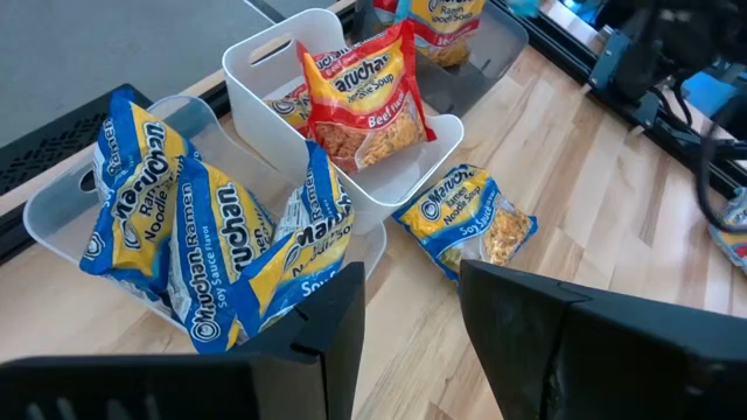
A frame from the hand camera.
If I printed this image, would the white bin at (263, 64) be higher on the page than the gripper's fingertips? yes
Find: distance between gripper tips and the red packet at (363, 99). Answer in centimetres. 24.5 centimeters
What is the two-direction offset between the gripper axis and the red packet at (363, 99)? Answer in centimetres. 2.3 centimeters to the left, then 3.7 centimeters up
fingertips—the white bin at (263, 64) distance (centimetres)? 31.4 centimeters
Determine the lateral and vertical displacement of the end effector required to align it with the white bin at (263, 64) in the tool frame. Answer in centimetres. 11.8 centimeters to the left, then 6.6 centimeters up
